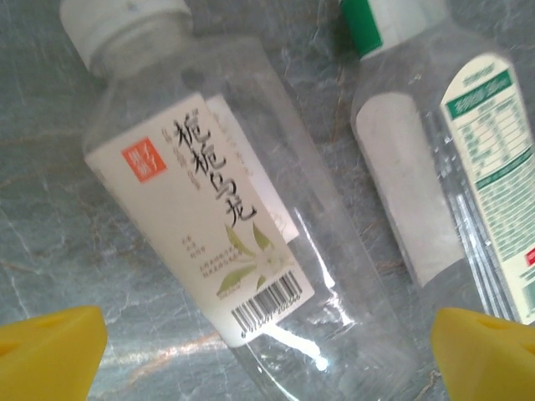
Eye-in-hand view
1. What two moves in the plane perpendicular to the gripper's axis would put the TCP in line with the pale label at pixel (171, 170) (cm)? Spell it out.
Left: three centimetres, then up: four centimetres.
